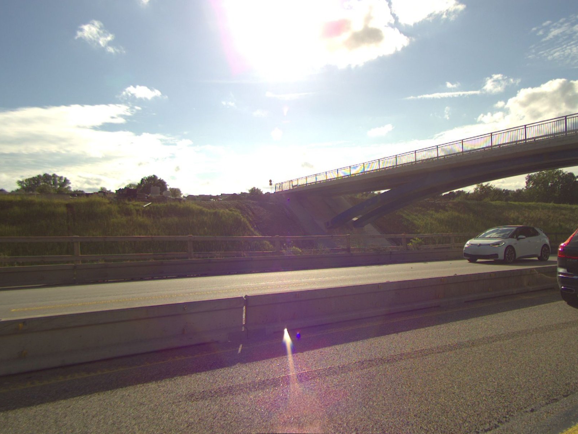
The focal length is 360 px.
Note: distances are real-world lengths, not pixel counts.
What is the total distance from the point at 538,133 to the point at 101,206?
43391 mm

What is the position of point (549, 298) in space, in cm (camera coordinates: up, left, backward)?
(-127, -423, -578)

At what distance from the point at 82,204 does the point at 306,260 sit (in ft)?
124

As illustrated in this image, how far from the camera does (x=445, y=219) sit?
67.6m

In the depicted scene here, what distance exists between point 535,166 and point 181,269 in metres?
33.5

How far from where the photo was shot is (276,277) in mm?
9570

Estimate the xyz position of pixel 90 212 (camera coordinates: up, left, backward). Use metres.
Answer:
(0.51, 22.85, -40.89)

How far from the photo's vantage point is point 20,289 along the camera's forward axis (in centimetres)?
813

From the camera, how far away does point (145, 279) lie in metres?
9.74

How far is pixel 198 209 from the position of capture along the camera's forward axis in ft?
156

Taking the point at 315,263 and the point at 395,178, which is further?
the point at 395,178

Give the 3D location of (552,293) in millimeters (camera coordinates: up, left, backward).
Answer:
(-1201, -4315, -5819)

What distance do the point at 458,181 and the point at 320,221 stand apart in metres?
20.0

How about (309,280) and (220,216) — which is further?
(220,216)

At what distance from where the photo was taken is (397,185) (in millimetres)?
39603

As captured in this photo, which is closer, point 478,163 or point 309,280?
point 309,280

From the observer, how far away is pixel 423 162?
33225mm

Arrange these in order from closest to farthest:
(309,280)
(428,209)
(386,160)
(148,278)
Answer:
(309,280) → (148,278) → (386,160) → (428,209)

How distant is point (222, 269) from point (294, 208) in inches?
1728

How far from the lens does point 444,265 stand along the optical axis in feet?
40.4

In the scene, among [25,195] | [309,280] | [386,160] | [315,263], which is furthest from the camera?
[25,195]

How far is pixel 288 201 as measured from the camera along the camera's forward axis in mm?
56779

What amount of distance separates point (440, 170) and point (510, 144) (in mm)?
8568
